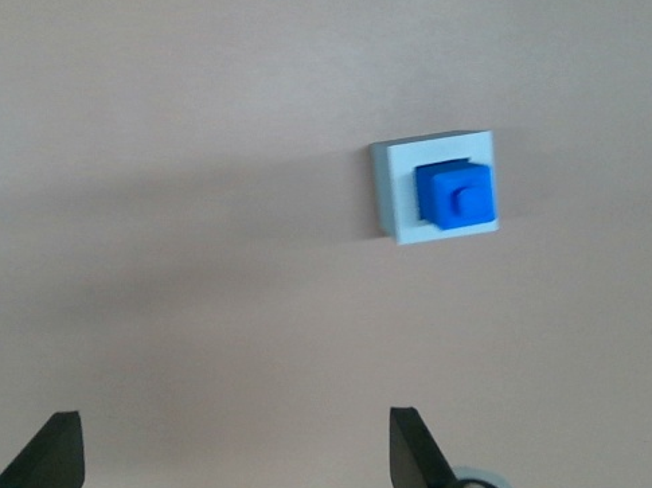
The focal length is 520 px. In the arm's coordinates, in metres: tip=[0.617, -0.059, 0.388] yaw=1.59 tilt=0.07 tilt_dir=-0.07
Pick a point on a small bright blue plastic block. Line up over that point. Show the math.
Small bright blue plastic block: at (436, 186)
Spot straight below the gripper: (268, 206)
Offset right in the picture ≈ 0.135 m
Offset up in the picture ≈ 0.033 m
Picture right, in the arm's axes = (cos(yaw), sin(yaw)) = (cos(1.59), sin(1.59)) = (-0.019, 1.000)
Picture up, in the arm's axes = (-sin(yaw), cos(yaw)) = (-1.000, -0.019)
Move = offset right * picture right + offset up * picture up = 0.135 * (-0.019, 1.000) + 0.033 * (-1.000, -0.019) = (-0.036, 0.134) m
Target = tip + move = (0.617, -0.059) + (-0.036, 0.134) = (0.581, 0.075) m
Length of the move = sqrt((-0.036)^2 + 0.134^2) = 0.139 m
Lined up before moving (within 0.02 m)? 0.139 >= 0.02, so no
